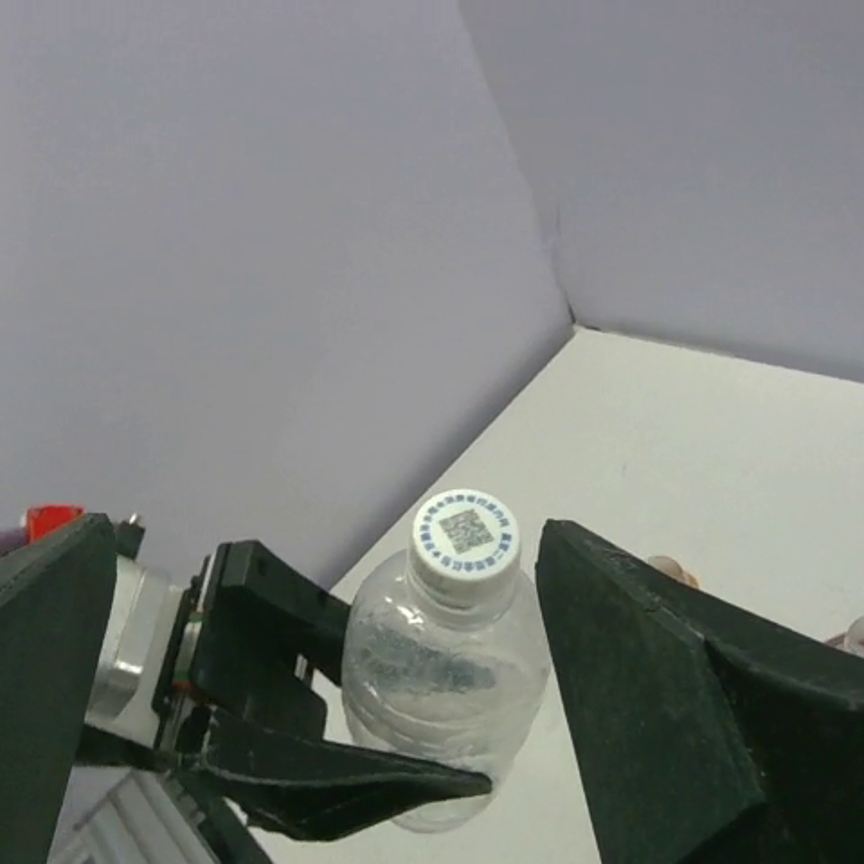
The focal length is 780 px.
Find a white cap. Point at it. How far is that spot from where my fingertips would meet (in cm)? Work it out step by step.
Where the fingertips would meet: pixel (324, 526), depth ~ 14.9 cm
White cap: pixel (465, 544), depth ~ 20.7 cm
Ahead = object depth - fingertip depth = 20.7 - 14.9 = 5.8 cm
Right of the fingertips ~ 3.6 cm
Down from the fingertips ~ 1.2 cm
Distance = sqrt(ahead**2 + right**2 + down**2) = sqrt(5.8**2 + 3.6**2 + 1.2**2) = 6.9 cm
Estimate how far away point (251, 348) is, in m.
0.749
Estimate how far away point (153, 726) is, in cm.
27.7
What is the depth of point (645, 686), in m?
0.098
